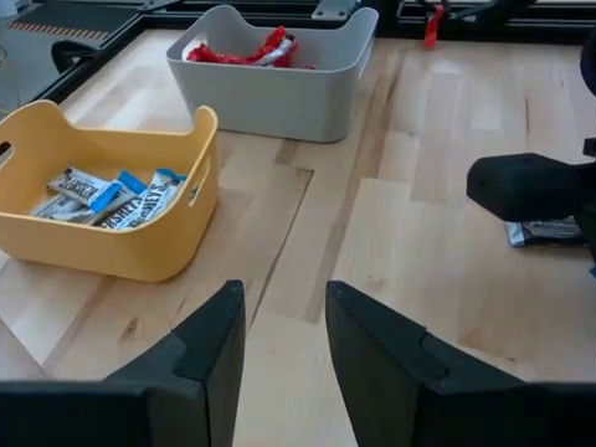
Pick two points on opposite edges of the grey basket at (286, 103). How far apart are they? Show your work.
True size ≈ 18.1 cm
Edges: (172, 72), (360, 75)
Size in the image = sqrt((360 - 172)^2 + (75 - 72)^2) = 188 px
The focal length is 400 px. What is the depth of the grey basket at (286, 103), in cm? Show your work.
Distance = focal length * true size / size in the image = 400 * 18.1 / 188 = 38.5 cm
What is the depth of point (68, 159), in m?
0.402
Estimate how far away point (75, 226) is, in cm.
25.5
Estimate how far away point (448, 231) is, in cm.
31.5
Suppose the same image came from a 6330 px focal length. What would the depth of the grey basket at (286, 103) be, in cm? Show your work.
Distance = focal length * true size / size in the image = 6330 * 18.1 / 188 = 609.4 cm
